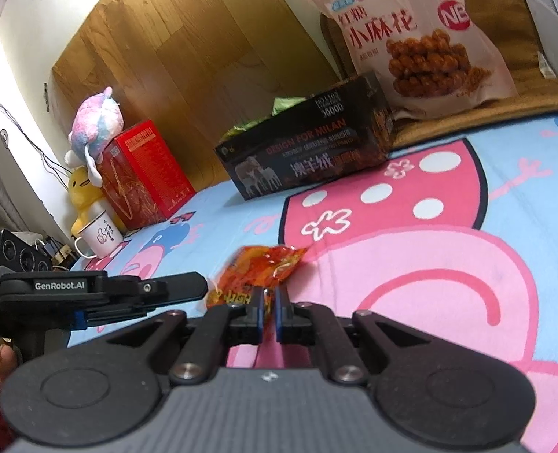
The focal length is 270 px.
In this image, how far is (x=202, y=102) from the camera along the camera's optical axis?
1.515 feet

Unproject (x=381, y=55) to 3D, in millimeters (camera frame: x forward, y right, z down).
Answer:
(271, 129, -210)

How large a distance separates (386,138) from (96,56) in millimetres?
648

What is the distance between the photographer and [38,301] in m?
0.104

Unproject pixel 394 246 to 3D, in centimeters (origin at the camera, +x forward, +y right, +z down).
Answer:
(15.9, 7.2, 1.2)

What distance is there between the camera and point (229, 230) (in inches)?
11.95

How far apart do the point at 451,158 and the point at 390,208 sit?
0.084 metres

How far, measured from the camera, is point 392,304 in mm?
127

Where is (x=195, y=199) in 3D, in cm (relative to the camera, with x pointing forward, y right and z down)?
(51.4, -16.3, -5.4)

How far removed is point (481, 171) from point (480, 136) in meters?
0.068

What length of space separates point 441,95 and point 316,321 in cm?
31.0

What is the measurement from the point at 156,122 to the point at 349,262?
52.9cm

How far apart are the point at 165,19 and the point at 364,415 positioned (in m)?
0.575

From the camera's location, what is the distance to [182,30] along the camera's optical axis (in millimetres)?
374

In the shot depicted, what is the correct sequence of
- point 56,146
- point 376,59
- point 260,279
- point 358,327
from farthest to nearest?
point 56,146 > point 376,59 > point 260,279 > point 358,327

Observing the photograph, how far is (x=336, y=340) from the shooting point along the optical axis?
7.2 centimetres

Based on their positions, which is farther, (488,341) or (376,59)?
(376,59)

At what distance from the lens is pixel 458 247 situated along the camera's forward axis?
130 millimetres

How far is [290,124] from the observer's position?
26.1cm

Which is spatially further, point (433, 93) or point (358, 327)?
point (433, 93)

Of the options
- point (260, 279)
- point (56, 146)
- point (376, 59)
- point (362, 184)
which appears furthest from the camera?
point (56, 146)

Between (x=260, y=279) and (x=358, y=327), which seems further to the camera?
(x=260, y=279)

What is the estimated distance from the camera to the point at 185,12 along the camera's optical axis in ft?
1.147
